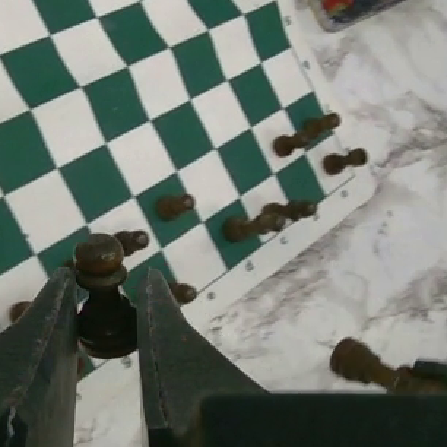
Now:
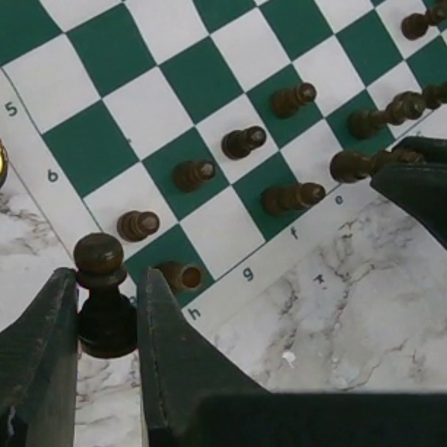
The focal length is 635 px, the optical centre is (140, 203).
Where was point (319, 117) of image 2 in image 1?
[197, 221]
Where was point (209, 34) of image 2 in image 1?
[106, 143]
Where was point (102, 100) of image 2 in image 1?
[4, 197]
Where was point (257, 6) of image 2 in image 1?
[150, 120]
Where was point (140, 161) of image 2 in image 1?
[35, 255]
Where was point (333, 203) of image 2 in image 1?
[206, 299]
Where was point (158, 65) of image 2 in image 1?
[58, 168]
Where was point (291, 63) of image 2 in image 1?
[176, 172]
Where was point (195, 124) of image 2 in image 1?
[87, 223]
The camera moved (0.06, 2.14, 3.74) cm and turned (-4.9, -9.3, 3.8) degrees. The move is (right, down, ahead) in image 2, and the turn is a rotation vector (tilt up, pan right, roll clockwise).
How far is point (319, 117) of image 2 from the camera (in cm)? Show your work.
Same point in image 1: (197, 221)
Lens distortion: small
With the camera's turn undone = (197, 221) rotated by (4.9, 9.3, -3.8) degrees = (303, 159)
Shift in y = 159 - 117 = 42 px
Pixels from centre = 159 - 203 = -44 px
Depth = (focal length * move down - pixels from centre * move ahead) / shift = (635 * 2.14 - (-44) * 3.74) / 42 = (1358.9 - (-164.56)) / 42 = 1523.46 / 42 = 36.3 cm
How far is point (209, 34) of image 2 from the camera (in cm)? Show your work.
Same point in image 1: (106, 143)
Lens distortion: small
With the camera's turn undone = (106, 143) rotated by (4.9, 9.3, -3.8) degrees = (204, 86)
Shift in y = 86 - 34 = 52 px
Pixels from centre = 86 - 203 = -117 px
Depth = (focal length * move down - pixels from centre * move ahead) / shift = (635 * 2.14 - (-117) * 3.74) / 52 = (1358.9 - (-437.58)) / 52 = 1796.48 / 52 = 34.5 cm
